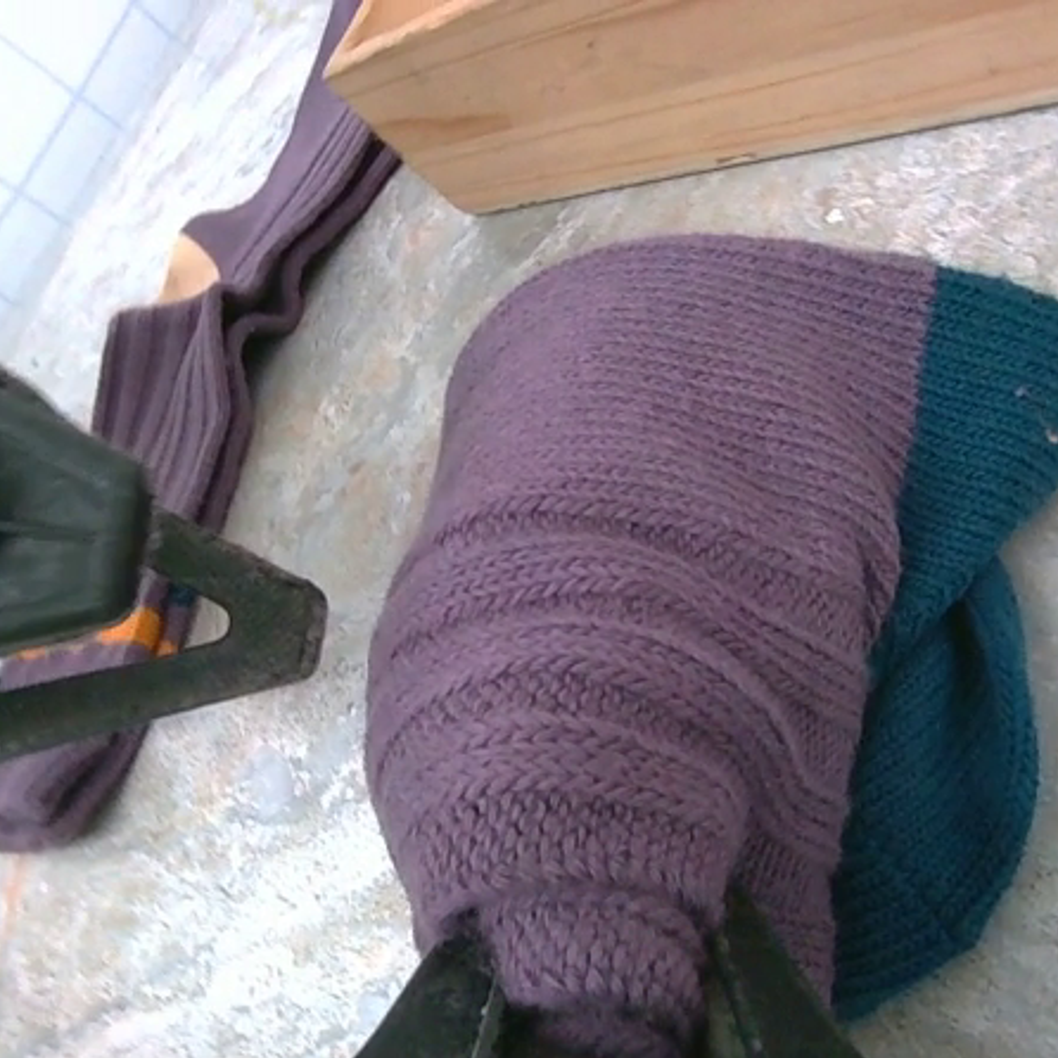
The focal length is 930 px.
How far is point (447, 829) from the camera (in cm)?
7.5
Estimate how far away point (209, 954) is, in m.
0.182
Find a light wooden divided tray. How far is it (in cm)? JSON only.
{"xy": [515, 100], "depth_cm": 19.1}
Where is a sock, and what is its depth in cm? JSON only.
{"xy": [700, 587], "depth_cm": 8.6}
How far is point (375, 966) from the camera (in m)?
0.153
